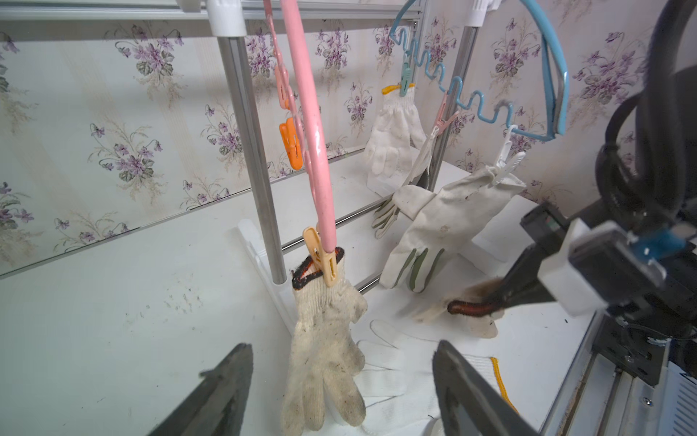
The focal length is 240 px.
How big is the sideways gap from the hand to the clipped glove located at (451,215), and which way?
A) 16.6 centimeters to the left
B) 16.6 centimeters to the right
B) 16.6 centimeters to the right
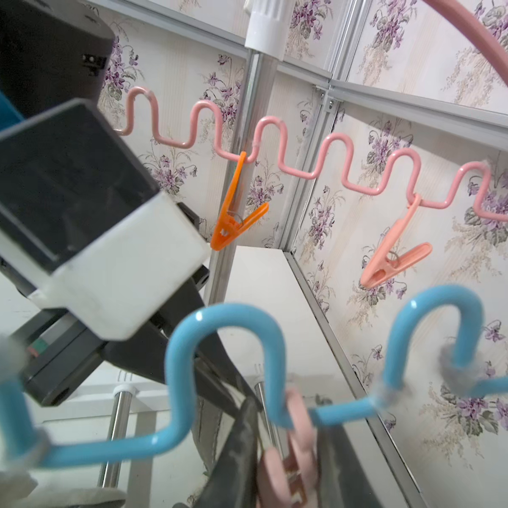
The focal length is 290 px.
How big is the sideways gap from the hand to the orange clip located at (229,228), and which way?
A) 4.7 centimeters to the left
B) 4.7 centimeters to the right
A) 4.7 centimeters to the left
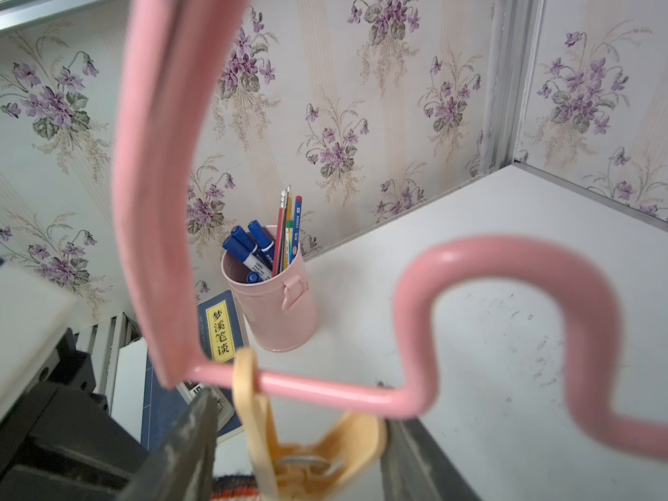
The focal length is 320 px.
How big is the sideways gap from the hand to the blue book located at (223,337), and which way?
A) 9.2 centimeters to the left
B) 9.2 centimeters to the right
A) 9.2 centimeters to the left
